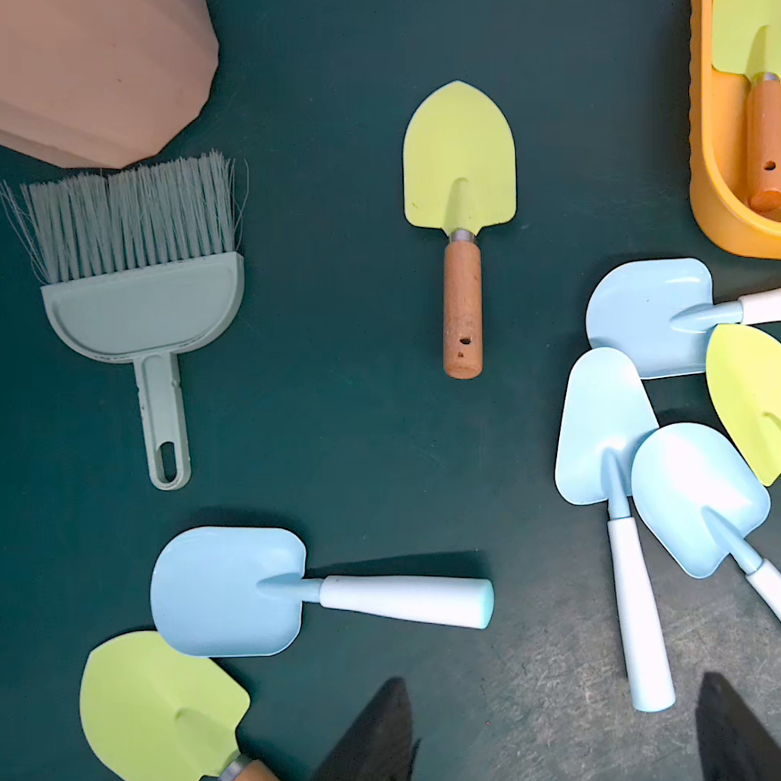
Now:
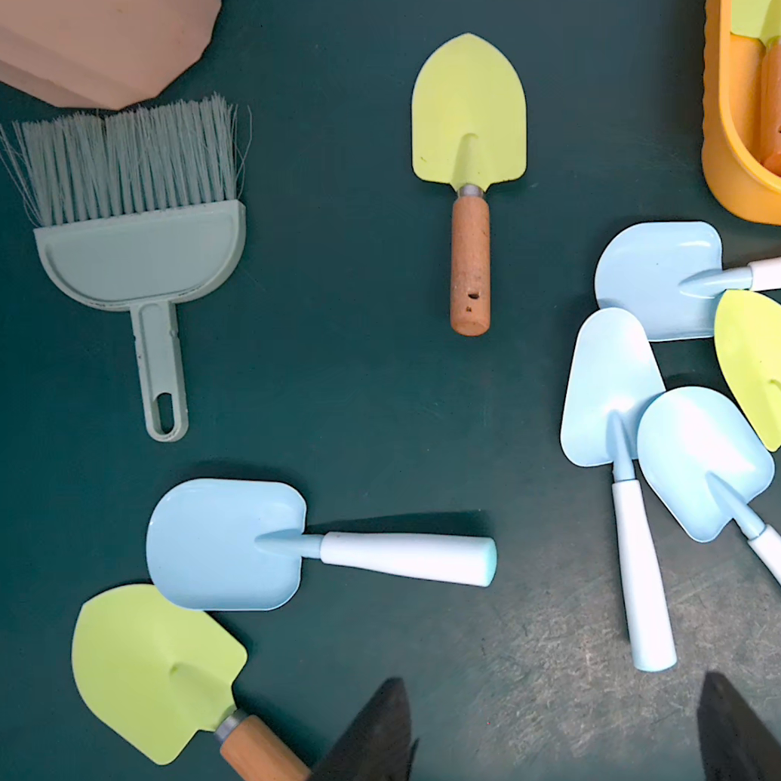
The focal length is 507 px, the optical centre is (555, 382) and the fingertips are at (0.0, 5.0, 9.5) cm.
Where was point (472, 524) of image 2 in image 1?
[469, 564]
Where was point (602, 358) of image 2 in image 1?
[594, 397]
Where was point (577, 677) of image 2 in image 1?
[577, 716]
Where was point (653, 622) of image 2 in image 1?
[650, 662]
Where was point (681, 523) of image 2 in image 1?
[678, 559]
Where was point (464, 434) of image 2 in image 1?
[460, 474]
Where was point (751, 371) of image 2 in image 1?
[745, 405]
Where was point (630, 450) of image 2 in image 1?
[624, 487]
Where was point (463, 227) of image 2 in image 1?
[455, 272]
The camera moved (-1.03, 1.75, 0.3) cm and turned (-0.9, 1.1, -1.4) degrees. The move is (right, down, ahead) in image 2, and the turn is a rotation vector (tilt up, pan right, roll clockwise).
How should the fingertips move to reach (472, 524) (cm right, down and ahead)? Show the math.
In image 1: (469, 564)
Lens distortion: small, but non-square pixels can throw off triangulation
Depth ≈ 31.5 cm
Right of the camera ≈ -5.1 cm
Down from the camera ≈ 8.2 cm
Offset = (right, down, depth) - fingertips = (-5.1, 8.2, 31.5) - (0.0, 5.0, 9.5) = (-5.1, 3.2, 22.0) cm
Between the fingers? no
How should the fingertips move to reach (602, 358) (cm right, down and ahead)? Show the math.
In image 1: (594, 397)
Lens distortion: small, but non-square pixels can throw off triangulation
Depth ≈ 30.7 cm
Right of the camera = (x - centre x) * depth / focal length = (602 - 555) * 30.7 / 507 = 2.8 cm
Down from the camera = (y - centre y) * depth / focal length = (358 - 382) * 30.7 / 507 = -1.5 cm
Offset = (right, down, depth) - fingertips = (2.8, -1.5, 30.7) - (0.0, 5.0, 9.5) = (2.8, -6.5, 21.2) cm
Between the fingers? no
